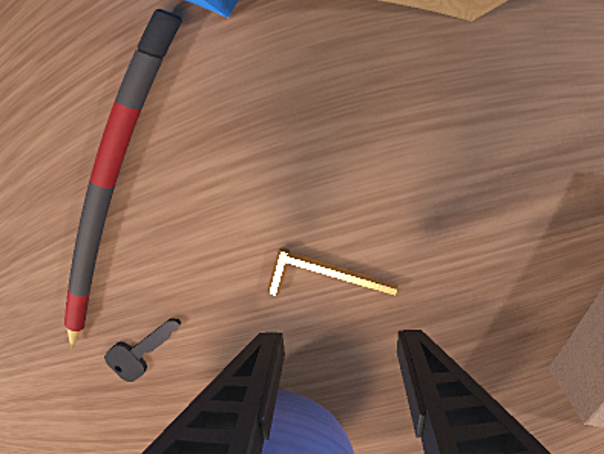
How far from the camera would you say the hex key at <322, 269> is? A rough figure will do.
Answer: 5 in
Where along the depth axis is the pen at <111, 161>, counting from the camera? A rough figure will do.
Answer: 4 in
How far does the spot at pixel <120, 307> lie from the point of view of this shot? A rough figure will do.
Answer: 6 in
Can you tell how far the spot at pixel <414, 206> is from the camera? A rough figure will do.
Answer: 5 in
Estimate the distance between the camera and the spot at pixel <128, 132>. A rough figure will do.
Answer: 4 in
